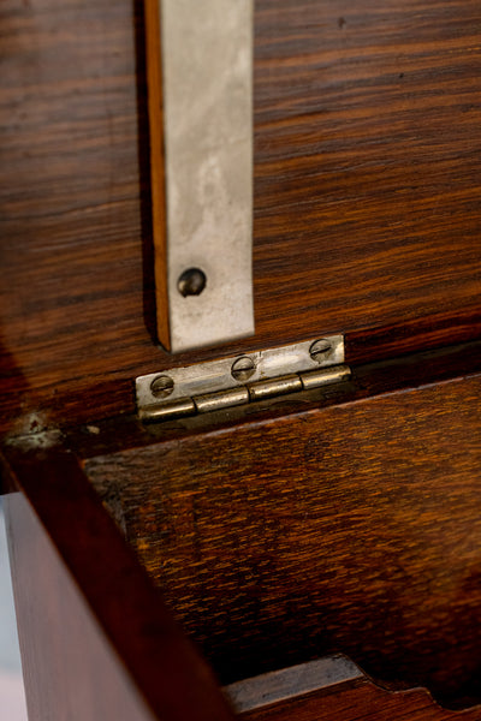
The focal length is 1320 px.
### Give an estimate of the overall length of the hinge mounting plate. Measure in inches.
1.9 inches

